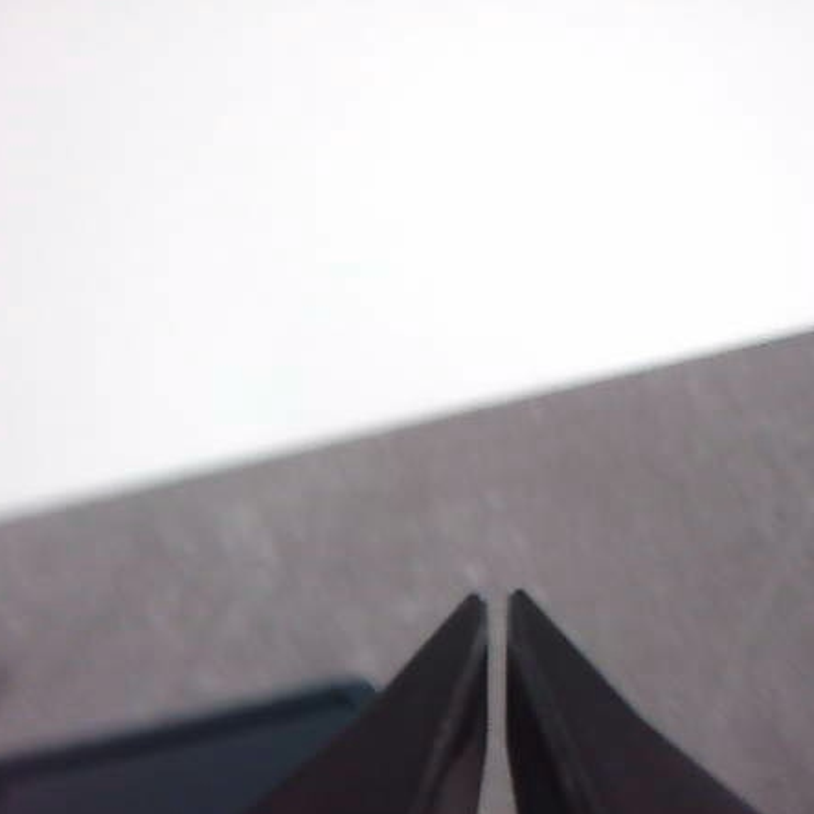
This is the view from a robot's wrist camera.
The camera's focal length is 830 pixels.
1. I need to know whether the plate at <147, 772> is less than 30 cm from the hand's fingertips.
no
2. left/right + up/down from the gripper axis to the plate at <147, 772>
left 17.0 cm and down 23.7 cm
